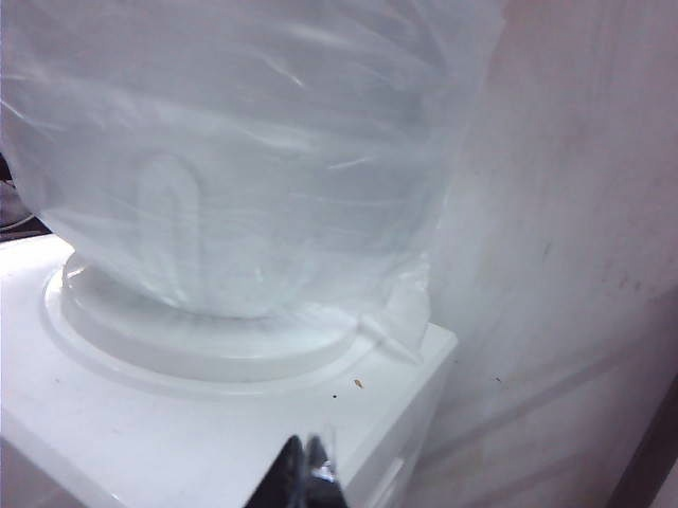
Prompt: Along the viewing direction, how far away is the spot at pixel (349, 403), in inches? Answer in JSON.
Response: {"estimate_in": 10.6}

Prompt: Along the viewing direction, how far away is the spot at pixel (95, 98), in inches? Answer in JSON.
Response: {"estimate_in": 7.1}

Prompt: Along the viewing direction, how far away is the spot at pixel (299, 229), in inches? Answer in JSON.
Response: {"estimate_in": 8.3}

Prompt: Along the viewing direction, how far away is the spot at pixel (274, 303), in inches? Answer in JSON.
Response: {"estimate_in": 9.5}

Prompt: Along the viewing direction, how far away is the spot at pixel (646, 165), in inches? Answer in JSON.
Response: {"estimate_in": 13.2}

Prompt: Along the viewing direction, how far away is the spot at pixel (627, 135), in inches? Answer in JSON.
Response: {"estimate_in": 13.3}

